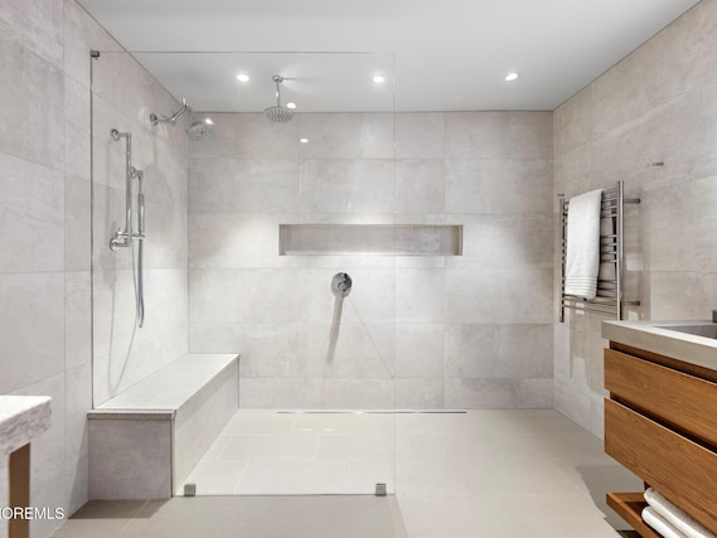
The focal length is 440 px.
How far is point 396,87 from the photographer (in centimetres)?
299

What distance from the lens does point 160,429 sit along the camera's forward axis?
2.03m

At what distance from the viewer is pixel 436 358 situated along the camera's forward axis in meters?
3.15

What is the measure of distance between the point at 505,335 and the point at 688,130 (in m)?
1.83

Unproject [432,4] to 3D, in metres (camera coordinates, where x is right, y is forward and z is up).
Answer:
(0.34, 2.06, 1.23)

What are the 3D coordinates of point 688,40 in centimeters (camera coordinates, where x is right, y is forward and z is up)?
(158, 216, 109)

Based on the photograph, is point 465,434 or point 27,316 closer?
point 27,316

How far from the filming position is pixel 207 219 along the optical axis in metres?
2.23

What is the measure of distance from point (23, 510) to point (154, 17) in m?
2.26

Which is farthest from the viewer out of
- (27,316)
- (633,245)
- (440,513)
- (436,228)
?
(436,228)

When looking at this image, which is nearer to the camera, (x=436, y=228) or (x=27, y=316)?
(x=27, y=316)

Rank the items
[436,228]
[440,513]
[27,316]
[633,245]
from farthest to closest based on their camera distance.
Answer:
[436,228] > [633,245] > [440,513] > [27,316]

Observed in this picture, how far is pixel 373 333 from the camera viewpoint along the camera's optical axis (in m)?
2.25

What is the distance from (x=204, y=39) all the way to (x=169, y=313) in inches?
58.6

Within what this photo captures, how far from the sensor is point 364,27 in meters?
2.24

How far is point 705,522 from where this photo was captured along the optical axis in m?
1.43

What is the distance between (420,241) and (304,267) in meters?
1.01

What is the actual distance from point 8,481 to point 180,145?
201cm

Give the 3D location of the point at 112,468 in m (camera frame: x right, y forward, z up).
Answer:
(-1.17, 2.05, -0.95)

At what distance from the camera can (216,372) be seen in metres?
2.31

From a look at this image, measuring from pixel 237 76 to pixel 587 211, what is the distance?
2.21 meters

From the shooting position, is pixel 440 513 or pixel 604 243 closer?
pixel 440 513

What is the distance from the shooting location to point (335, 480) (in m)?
2.19
